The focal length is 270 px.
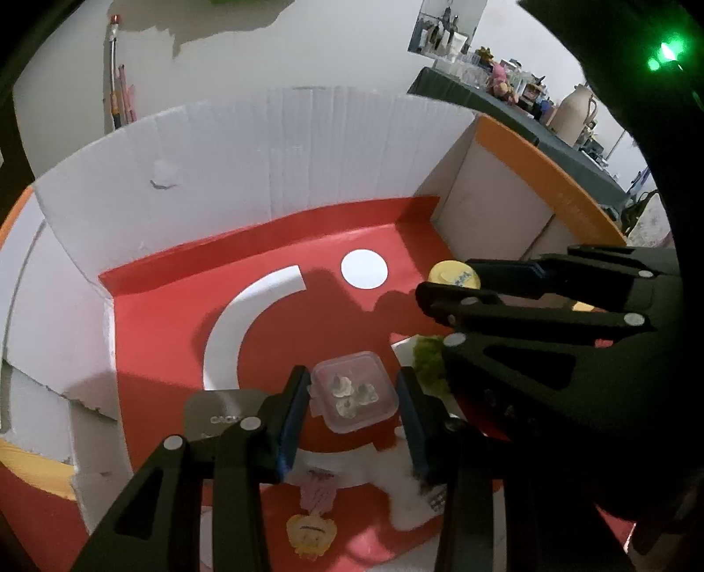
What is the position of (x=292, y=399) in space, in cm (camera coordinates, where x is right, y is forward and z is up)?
(-2.2, 9.3, -3.5)

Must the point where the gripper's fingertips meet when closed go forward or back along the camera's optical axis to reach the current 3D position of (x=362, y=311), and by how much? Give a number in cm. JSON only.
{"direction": "forward", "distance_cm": 3.4}

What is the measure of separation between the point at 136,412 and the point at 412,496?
0.152 meters

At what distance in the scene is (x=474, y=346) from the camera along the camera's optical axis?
6.7 centimetres

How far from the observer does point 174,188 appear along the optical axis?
0.108 meters

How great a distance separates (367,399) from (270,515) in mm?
78

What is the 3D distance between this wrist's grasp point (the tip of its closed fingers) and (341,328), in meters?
0.034

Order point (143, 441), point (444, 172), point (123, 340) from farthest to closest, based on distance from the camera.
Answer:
point (444, 172)
point (123, 340)
point (143, 441)

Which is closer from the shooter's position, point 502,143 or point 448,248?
point 502,143

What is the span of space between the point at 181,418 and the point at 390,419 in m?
0.112

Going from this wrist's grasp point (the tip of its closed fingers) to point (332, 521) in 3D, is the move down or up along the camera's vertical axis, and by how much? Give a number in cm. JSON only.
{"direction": "down", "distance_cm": 6.1}

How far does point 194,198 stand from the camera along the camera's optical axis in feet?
0.391

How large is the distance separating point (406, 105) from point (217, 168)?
10.9 cm

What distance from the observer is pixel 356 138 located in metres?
0.132

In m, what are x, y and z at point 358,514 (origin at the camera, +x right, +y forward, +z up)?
(0.003, 0.103, -0.103)

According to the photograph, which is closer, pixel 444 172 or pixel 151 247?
pixel 151 247

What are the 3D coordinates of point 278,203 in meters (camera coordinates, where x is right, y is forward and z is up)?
(-0.044, 0.148, 0.060)

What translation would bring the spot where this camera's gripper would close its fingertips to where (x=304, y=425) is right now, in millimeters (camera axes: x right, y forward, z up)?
(-24, -5, -26)

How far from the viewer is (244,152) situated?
4.48 inches

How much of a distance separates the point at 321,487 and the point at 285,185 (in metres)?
0.156

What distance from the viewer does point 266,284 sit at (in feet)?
0.530

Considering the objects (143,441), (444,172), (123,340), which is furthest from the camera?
(444,172)

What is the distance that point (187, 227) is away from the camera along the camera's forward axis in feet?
0.426

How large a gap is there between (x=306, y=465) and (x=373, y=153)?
17.5 cm

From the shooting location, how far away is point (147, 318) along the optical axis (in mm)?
134

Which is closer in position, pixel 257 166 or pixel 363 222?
pixel 257 166

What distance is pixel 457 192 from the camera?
0.185 metres
